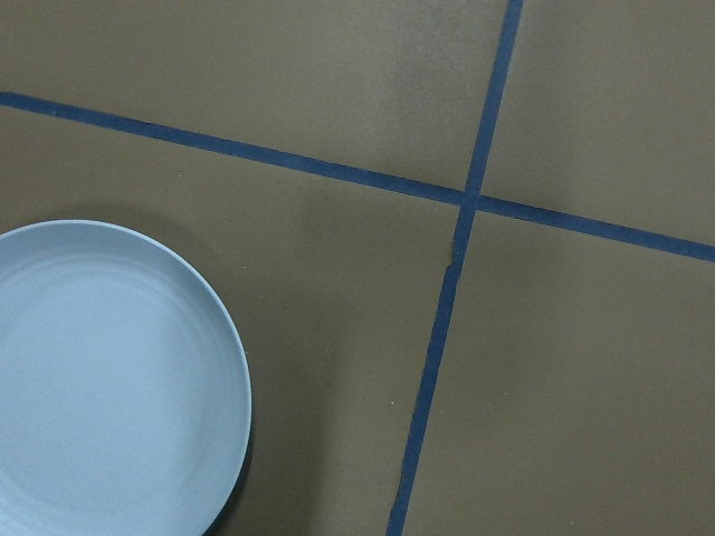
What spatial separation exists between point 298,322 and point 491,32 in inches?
9.06

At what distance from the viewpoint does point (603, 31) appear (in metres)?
0.34

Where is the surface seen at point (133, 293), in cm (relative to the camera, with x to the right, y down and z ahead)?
(-14.8, 1.8, 33.8)

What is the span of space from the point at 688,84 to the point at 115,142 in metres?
0.38

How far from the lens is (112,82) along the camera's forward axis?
0.35m

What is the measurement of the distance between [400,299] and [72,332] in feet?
0.71

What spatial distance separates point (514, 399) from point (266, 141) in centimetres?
23.5

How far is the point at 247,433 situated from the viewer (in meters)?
0.32

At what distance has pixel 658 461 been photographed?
12.97 inches

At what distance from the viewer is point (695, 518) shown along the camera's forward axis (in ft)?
1.07

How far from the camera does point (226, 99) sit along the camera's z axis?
347 mm

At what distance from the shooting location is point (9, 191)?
350 mm

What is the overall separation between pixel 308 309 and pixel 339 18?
0.20m

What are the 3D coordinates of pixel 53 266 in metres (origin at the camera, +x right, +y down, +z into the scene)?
(-0.198, 0.000, 0.334)

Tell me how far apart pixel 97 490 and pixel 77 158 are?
0.725 feet

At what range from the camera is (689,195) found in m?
0.33

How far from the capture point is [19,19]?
35.5 centimetres

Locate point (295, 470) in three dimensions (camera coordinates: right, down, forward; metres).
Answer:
(-0.041, 0.134, 0.338)
